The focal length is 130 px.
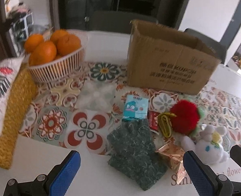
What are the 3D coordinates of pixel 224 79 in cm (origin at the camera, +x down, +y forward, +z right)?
(-12.1, 47.7, 53.0)

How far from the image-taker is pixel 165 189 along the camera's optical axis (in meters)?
0.18

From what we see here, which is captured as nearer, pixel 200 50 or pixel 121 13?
pixel 200 50

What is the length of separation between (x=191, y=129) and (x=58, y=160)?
296 millimetres

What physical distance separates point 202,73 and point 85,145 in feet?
1.12

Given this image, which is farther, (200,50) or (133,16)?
(133,16)

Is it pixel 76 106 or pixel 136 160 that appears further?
pixel 76 106

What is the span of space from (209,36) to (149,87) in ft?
4.89

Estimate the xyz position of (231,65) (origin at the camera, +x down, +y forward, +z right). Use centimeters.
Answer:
(-82.1, 182.9, 232.3)

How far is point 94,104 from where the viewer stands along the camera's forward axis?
0.993ft

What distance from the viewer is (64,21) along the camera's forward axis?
4.408ft

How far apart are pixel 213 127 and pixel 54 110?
1.239ft

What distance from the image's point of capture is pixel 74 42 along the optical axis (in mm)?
304

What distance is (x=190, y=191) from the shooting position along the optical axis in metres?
0.18

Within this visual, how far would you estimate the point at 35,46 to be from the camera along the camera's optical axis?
0.34m

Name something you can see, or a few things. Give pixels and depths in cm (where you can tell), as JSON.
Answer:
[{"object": "white plush", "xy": [212, 147], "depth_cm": 19.4}, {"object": "tissue pack", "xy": [136, 108], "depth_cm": 26.9}, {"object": "yellow woven box", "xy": [7, 120]}]

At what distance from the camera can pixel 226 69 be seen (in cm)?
56.6

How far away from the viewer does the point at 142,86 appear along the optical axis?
34.2 centimetres
